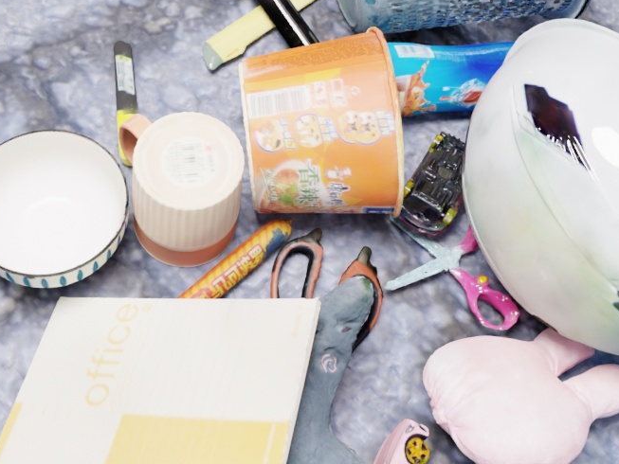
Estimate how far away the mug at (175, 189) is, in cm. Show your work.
Opposite edges: (181, 112), (181, 266)
True size ≈ 11.6 cm
Apparent size = 266 - 112 = 154 px
Focal length ≈ 870 px
Distance = focal length × true size / apparent size = 870 × 11.6 / 154 = 65.5 cm
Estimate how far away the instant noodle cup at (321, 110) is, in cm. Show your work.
Opposite edges: (371, 28), (371, 214)
True size ≈ 14.5 cm
Apparent size = 214 - 28 = 186 px
Distance = focal length × true size / apparent size = 870 × 14.5 / 186 = 67.8 cm
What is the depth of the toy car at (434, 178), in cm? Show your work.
Opposite edges: (452, 135), (419, 233)
True size ≈ 8.7 cm
Apparent size = √((452 - 419)² + (233 - 135)²) = 103 px
Distance = focal length × true size / apparent size = 870 × 8.7 / 103 = 73.5 cm
